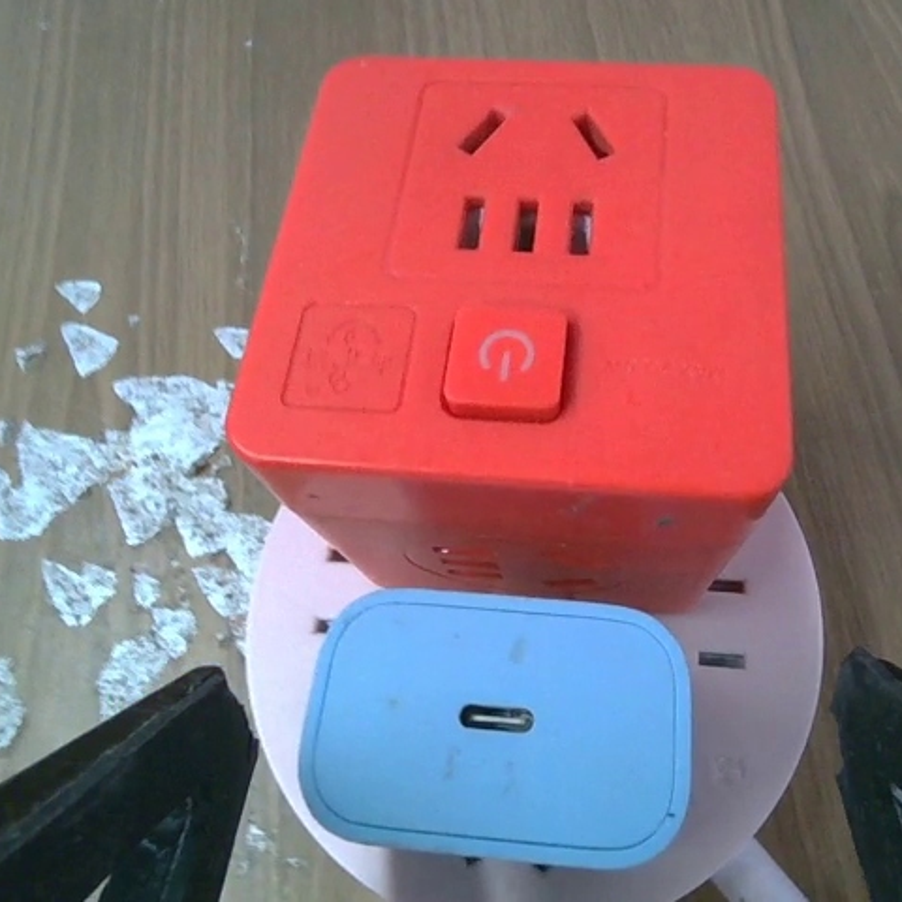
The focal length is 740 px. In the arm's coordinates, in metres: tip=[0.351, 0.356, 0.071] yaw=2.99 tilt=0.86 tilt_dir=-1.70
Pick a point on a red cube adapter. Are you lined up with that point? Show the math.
Red cube adapter: at (527, 301)
Where the gripper would land, going straight down: (542, 706)
Error right in the image ≈ -0.001 m
Error up in the image ≈ 0.039 m
Image right, in the arm's axes = (cos(yaw), sin(yaw)) = (cos(2.99), sin(2.99)) = (-0.989, 0.151)
Image up, in the arm's axes = (-sin(yaw), cos(yaw)) = (-0.151, -0.989)
Move = error right × image right + error up × image up = -0.001 × (-0.989, 0.151) + 0.039 × (-0.151, -0.989) = (-0.005, -0.039) m
Target = tip + move = (0.351, 0.356) + (-0.005, -0.039) = (0.346, 0.317) m
Length of the move = √((-0.005)² + (-0.039)²) = 0.039 m
Lined up (within 0.02 m)? 0.039 ≥ 0.02, so no
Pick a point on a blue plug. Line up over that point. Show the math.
Blue plug: at (495, 724)
Where the gripper would land, going straight down: (542, 706)
Error right in the image ≈ -0.006 m
Error up in the image ≈ -0.003 m
Image right, in the arm's axes = (cos(yaw), sin(yaw)) = (cos(2.99), sin(2.99)) = (-0.989, 0.151)
Image up, in the arm's axes = (-sin(yaw), cos(yaw)) = (-0.151, -0.989)
Move = error right × image right + error up × image up = -0.006 × (-0.989, 0.151) + (-0.003) × (-0.151, -0.989) = (0.006, 0.002) m
Target = tip + move = (0.351, 0.356) + (0.006, 0.002) = (0.357, 0.358) m
Length of the move = √(0.006² + 0.002²) = 0.006 m
Lined up before the move (within 0.02 m)? 0.006 < 0.02, so yes
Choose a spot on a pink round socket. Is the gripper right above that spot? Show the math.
Pink round socket: at (771, 658)
Where the gripper would land, going straight down: (542, 706)
Error right in the image ≈ 0.037 m
Error up in the image ≈ 0.009 m
Image right, in the arm's axes = (cos(yaw), sin(yaw)) = (cos(2.99), sin(2.99)) = (-0.989, 0.151)
Image up, in the arm's axes = (-sin(yaw), cos(yaw)) = (-0.151, -0.989)
Move = error right × image right + error up × image up = 0.037 × (-0.989, 0.151) + 0.009 × (-0.151, -0.989) = (-0.038, -0.003) m
Target = tip + move = (0.351, 0.356) + (-0.038, -0.003) = (0.313, 0.353) m
Length of the move = √((-0.038)² + (-0.003)²) = 0.038 m
Lined up (within 0.02 m)? 0.038 ≥ 0.02, so no
